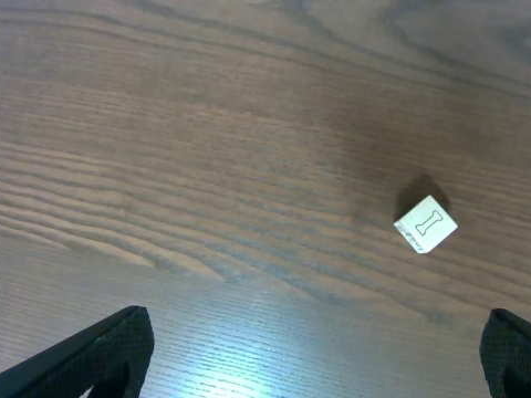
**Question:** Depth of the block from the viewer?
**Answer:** roughly 10.1 inches

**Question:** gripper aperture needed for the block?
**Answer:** roughly 1.3 inches

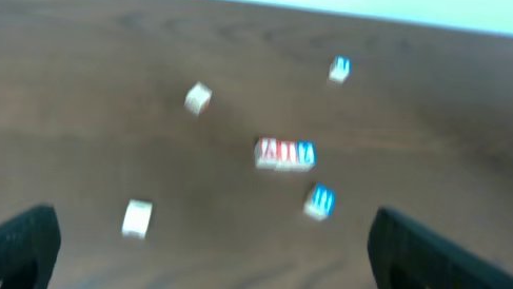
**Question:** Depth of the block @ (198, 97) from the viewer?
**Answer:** roughly 22.1 inches

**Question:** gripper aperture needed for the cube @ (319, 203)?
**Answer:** roughly 1.5 inches

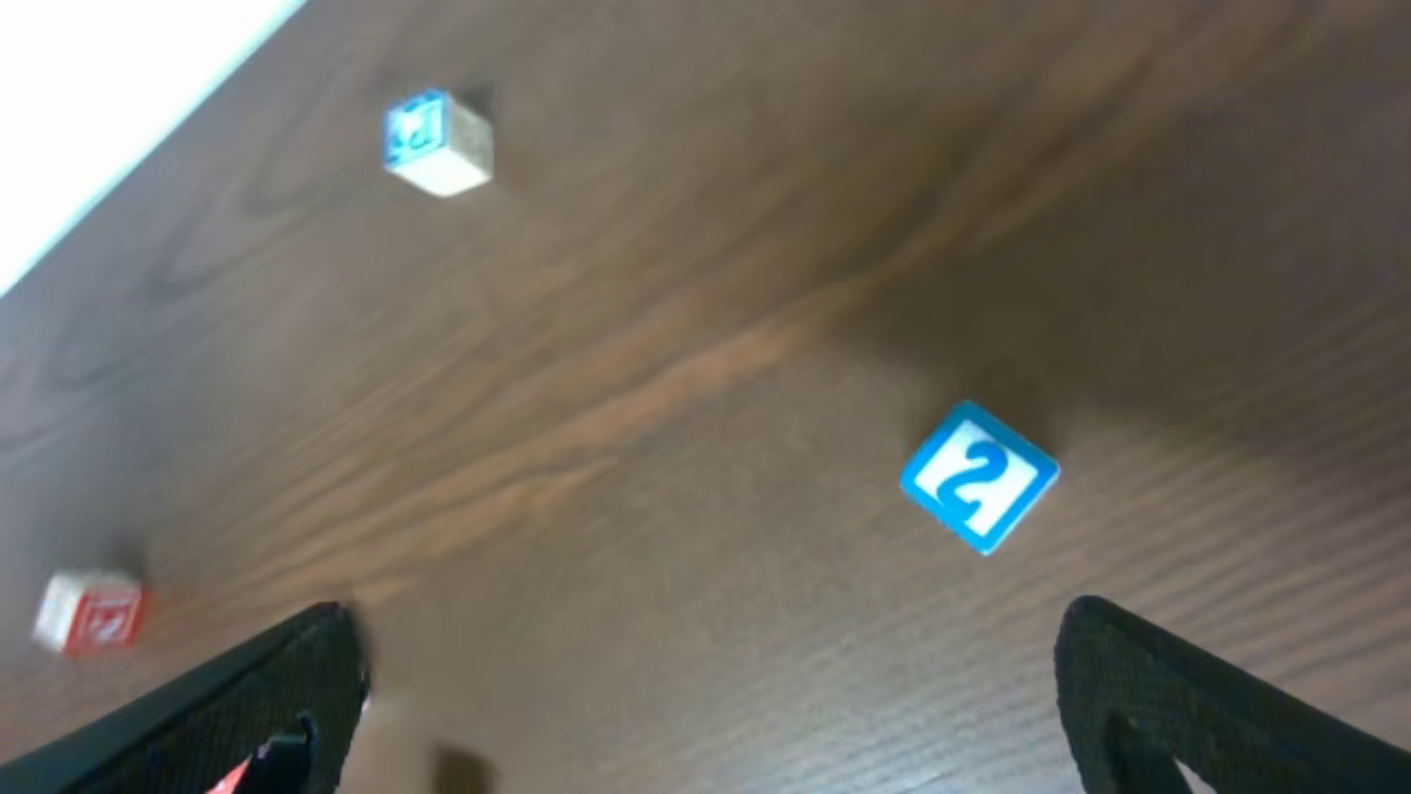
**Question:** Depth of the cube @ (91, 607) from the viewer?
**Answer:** roughly 13.9 inches

